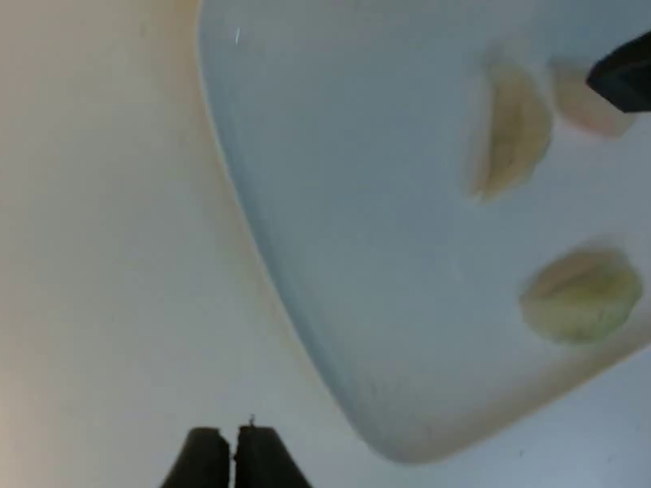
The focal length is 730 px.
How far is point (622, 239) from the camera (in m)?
0.359
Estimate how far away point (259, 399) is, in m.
0.335
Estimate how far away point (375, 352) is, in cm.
34.0
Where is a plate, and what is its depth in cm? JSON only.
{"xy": [344, 242], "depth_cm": 33.3}
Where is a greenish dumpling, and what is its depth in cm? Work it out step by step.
Pixel: (583, 295)
Endpoints: (537, 332), (628, 259)
Span in pixels = sqrt((628 - 537)**2 + (332 - 259)**2) = 117 px
Real span ~ 5.6 cm
Depth = focal length * real span / span in pixels = 730 * 5.6 / 117 = 34.9 cm
